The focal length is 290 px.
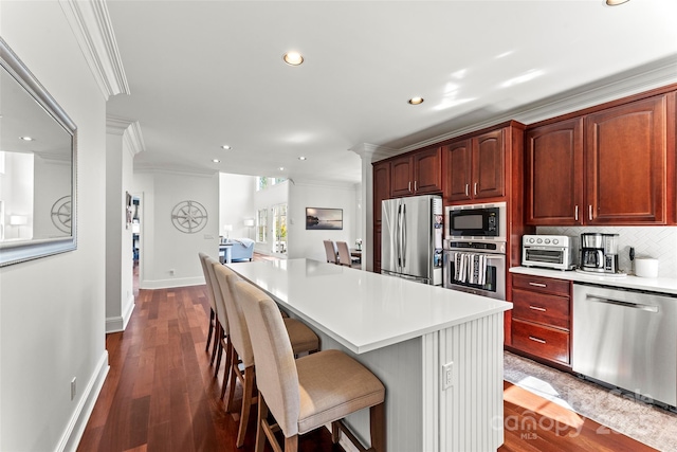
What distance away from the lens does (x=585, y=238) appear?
261 centimetres

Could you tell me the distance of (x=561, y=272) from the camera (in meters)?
2.60

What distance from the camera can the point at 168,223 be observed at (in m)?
5.92

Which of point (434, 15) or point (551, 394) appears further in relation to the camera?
point (551, 394)

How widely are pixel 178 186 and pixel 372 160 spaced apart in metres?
4.11

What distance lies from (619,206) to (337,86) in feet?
8.41

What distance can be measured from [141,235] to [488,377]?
21.2 feet

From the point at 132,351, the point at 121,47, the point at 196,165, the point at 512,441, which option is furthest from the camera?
the point at 196,165

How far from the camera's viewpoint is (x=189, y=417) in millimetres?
1906

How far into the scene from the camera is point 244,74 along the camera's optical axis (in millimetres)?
2412

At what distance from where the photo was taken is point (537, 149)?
2904mm

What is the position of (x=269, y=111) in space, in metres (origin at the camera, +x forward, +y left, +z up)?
(3.19, 0.76, 1.26)

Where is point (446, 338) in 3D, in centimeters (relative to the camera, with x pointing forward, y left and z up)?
(124, -46, -48)

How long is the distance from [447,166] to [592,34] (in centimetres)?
169

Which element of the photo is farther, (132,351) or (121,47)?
(132,351)

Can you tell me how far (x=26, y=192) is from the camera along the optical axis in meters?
1.10

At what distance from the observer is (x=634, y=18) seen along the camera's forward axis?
69.0 inches

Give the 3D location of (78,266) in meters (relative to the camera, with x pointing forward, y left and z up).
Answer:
(1.81, 1.62, -0.25)

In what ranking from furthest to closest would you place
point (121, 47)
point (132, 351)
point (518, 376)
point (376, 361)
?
point (132, 351) → point (518, 376) → point (121, 47) → point (376, 361)

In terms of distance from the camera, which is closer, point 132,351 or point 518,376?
point 518,376

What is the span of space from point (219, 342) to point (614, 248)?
348cm

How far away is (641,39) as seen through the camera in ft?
6.38

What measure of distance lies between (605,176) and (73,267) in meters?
3.95
